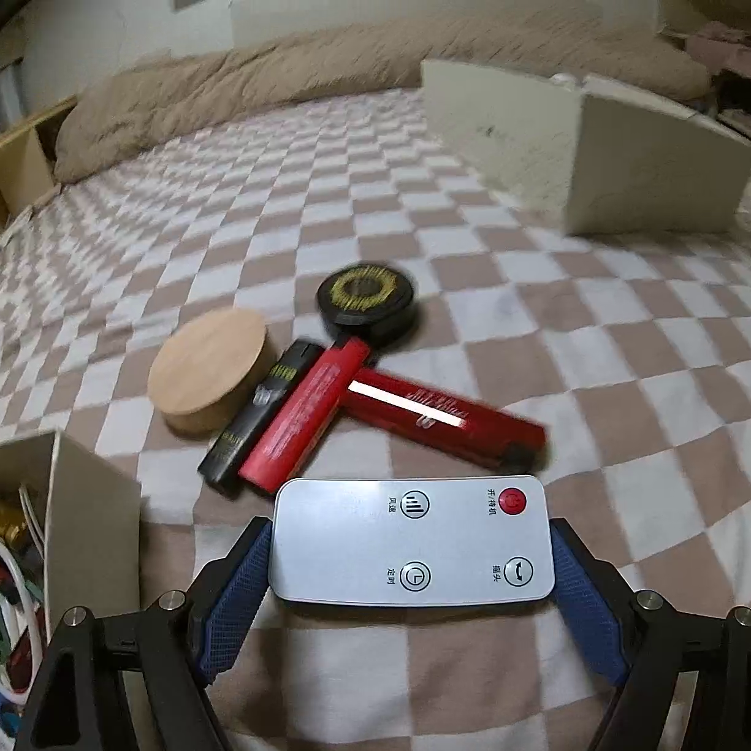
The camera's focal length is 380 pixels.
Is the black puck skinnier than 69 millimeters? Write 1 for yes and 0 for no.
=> 1
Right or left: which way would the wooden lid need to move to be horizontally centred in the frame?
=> right
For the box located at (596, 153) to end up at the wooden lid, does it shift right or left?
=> left
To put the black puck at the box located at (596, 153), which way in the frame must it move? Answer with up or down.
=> up
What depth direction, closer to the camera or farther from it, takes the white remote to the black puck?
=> farther
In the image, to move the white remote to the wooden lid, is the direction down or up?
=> up
